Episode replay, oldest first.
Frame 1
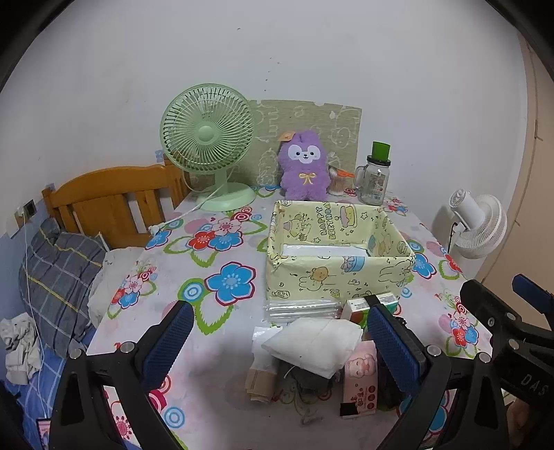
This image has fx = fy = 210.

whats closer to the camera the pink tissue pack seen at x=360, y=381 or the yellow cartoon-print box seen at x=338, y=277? The pink tissue pack
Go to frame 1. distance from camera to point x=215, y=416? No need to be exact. Around 17 cm
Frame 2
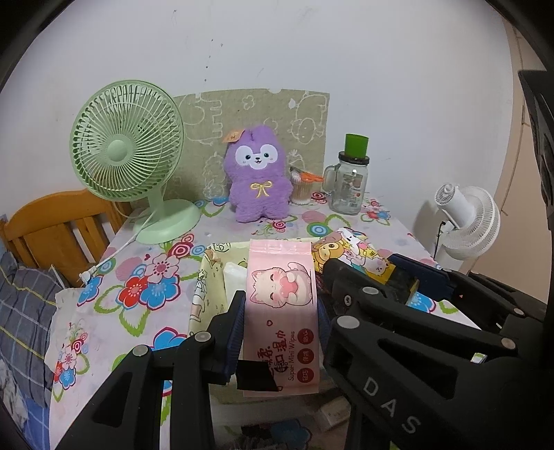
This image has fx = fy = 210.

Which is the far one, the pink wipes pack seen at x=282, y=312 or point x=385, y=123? Point x=385, y=123
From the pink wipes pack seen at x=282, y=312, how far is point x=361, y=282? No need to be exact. Around 4 cm
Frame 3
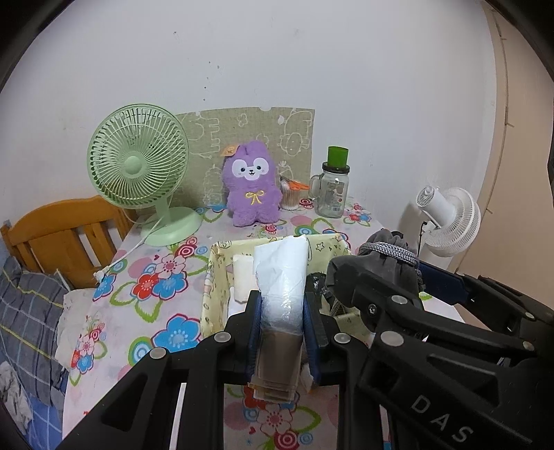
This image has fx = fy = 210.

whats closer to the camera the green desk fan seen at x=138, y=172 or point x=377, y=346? Point x=377, y=346
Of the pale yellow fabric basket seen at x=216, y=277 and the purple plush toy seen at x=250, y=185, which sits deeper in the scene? The purple plush toy
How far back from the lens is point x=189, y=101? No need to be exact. Around 44 cm
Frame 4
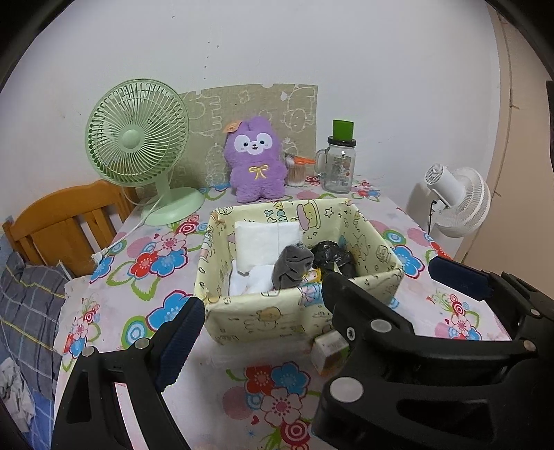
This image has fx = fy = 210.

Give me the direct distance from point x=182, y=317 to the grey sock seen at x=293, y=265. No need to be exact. Around 15 cm
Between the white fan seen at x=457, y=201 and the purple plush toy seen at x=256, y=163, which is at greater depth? The white fan
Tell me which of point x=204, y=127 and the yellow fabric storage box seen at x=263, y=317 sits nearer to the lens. The yellow fabric storage box seen at x=263, y=317
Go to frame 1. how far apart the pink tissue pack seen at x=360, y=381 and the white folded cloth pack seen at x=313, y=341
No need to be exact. Around 8 cm
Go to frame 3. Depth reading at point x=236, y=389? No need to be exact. Around 22 cm
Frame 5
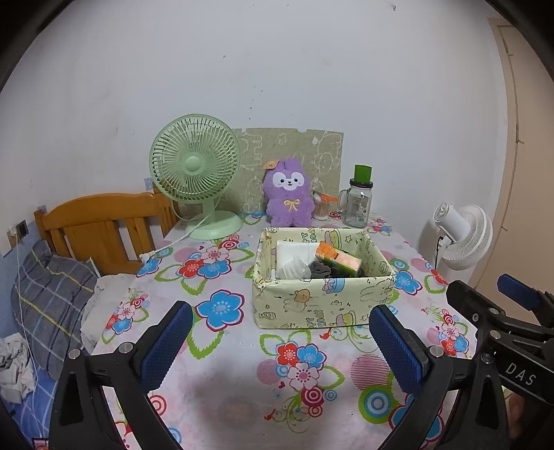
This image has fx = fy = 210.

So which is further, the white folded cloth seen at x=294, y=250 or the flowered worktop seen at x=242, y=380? The white folded cloth
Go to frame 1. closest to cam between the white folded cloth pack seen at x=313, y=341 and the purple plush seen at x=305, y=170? The white folded cloth pack
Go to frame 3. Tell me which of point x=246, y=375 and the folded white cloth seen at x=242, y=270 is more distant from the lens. The folded white cloth seen at x=242, y=270
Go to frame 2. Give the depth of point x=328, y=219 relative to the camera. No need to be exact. Around 48 cm
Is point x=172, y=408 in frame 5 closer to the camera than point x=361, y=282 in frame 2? No
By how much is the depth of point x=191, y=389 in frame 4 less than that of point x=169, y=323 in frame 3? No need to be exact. 11 cm
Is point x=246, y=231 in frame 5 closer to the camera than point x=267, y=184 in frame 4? No
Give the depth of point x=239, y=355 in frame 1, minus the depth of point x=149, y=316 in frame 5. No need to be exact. -7 cm
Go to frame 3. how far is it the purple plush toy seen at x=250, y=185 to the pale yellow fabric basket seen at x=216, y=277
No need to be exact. Around 29 cm
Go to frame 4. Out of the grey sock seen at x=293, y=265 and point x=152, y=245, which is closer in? The grey sock seen at x=293, y=265
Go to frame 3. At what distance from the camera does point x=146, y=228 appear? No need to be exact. Around 48 cm
